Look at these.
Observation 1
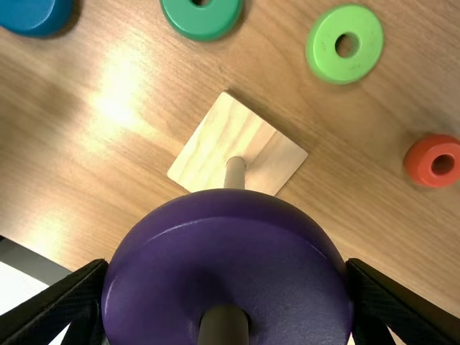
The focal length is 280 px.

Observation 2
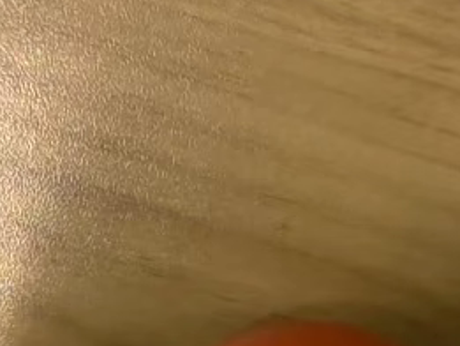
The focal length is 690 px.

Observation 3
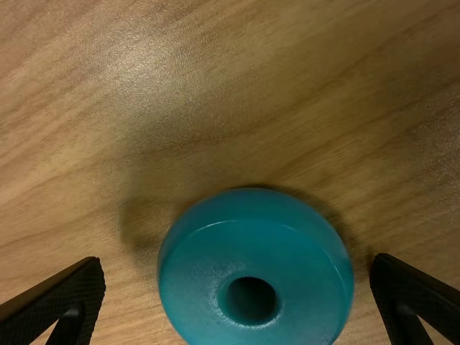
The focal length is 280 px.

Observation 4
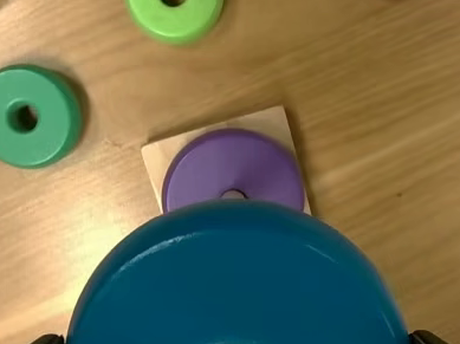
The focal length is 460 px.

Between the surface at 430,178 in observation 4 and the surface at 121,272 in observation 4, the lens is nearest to the surface at 121,272 in observation 4.
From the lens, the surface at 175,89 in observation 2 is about 9 centimetres away.
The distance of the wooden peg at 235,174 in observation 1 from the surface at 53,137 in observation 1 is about 17 centimetres.
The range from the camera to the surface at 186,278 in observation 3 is 8 centimetres.
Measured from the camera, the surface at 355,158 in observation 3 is 8 centimetres away.
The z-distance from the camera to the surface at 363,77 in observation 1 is 22 centimetres.
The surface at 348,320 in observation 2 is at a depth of 9 centimetres.
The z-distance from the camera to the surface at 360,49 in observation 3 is 7 centimetres.
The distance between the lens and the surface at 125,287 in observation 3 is 11 centimetres.
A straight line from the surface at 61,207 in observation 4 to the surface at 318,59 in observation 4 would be 18 centimetres long.
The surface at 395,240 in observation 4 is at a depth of 29 centimetres.
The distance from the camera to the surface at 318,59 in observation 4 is 27 centimetres.
